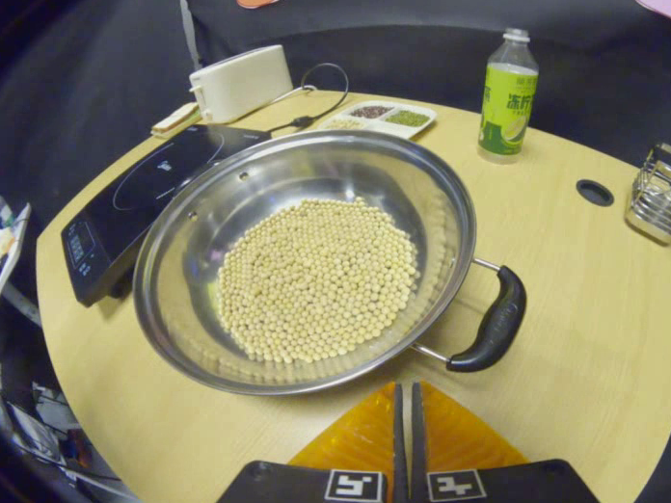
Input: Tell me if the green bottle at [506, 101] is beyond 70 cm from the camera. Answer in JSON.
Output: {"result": false}
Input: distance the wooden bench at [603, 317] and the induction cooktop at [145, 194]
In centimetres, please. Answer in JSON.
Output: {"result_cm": 56.8}
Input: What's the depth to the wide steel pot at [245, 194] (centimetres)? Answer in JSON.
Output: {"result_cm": 30.0}
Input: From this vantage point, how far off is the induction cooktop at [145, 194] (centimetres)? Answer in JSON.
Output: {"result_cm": 38.2}
